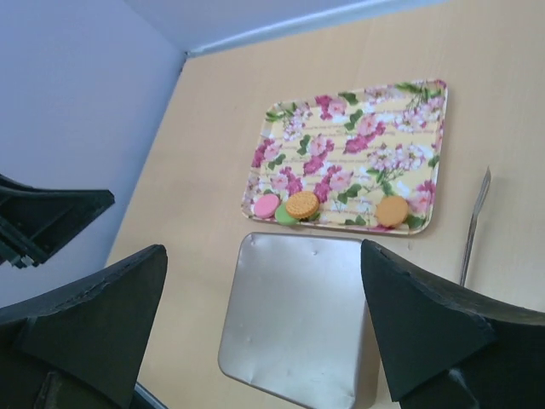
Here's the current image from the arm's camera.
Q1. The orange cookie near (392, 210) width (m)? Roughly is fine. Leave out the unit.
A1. 0.04

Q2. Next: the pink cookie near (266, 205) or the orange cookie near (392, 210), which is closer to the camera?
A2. orange cookie

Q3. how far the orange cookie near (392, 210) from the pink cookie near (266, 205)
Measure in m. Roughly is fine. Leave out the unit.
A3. 0.20

